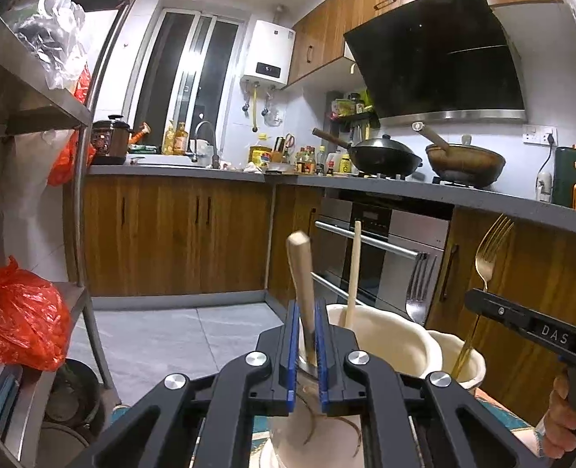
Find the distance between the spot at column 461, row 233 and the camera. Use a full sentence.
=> From the viewpoint of this photo, the spot at column 461, row 233 is 20.8 inches away.
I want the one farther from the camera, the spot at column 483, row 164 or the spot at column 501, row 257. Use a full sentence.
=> For the spot at column 483, row 164 versus the spot at column 501, row 257, the deeper object is the spot at column 483, row 164.
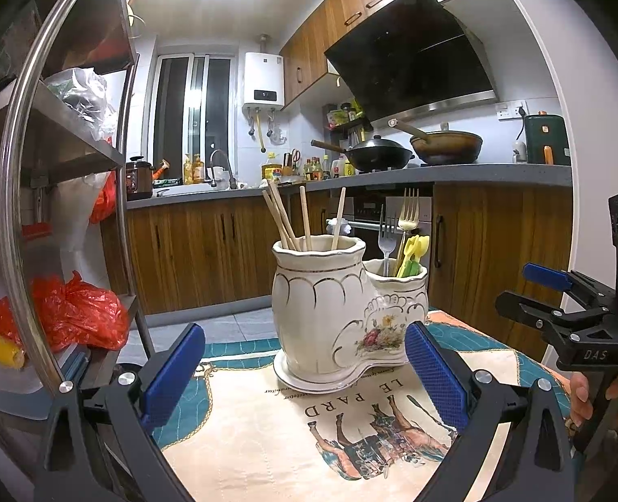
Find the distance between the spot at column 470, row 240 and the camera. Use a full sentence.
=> From the viewpoint of this photo, the spot at column 470, row 240 is 22.1 inches away.
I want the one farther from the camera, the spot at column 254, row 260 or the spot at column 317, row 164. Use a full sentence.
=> For the spot at column 254, row 260 versus the spot at column 317, row 164, the deeper object is the spot at column 317, row 164.
